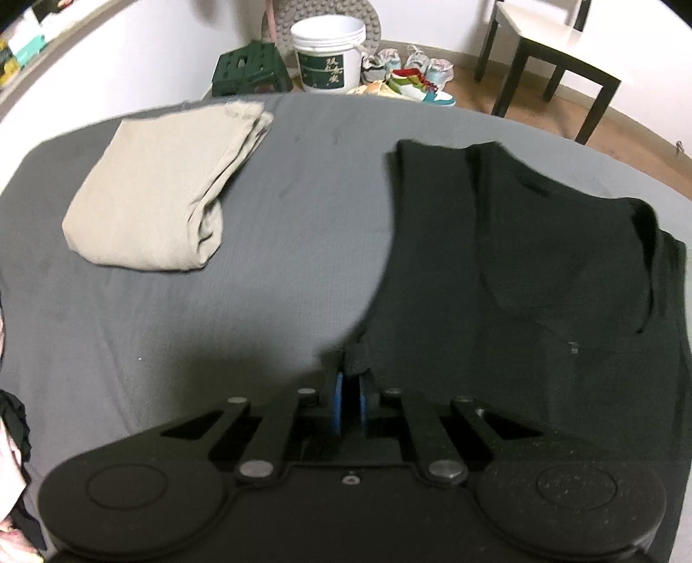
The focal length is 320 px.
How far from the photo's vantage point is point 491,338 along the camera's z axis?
5.96 inches

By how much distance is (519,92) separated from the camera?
1.01 m

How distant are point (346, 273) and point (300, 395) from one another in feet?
0.40

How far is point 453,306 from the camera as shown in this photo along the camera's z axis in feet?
0.52

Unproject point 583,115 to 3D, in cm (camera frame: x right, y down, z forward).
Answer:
(105.7, -84.3, 99.9)

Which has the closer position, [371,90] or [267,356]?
[267,356]

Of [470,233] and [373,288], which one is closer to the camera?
[470,233]

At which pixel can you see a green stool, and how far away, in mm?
(251, 69), 691 mm

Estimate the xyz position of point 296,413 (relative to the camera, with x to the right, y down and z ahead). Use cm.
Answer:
(-1.5, 3.1, 8.3)

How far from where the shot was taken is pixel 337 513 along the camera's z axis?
0.142 feet

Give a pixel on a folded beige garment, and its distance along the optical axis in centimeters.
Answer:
[164,195], 20.2 centimeters

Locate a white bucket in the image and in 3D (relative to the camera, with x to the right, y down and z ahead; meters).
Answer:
[331,56], at (-0.064, -0.747, 0.782)

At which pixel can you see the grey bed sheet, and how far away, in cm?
(281, 182), 23.4 cm

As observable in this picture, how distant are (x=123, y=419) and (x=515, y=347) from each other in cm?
25.8

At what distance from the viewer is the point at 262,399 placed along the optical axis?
0.18m

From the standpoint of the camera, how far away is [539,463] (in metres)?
0.05

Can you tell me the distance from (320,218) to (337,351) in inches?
3.70

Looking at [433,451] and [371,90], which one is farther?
[371,90]

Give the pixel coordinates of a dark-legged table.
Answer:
[554, 56]

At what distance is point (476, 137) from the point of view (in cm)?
25.1

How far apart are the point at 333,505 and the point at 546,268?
180 millimetres

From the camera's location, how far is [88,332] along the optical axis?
0.20 meters
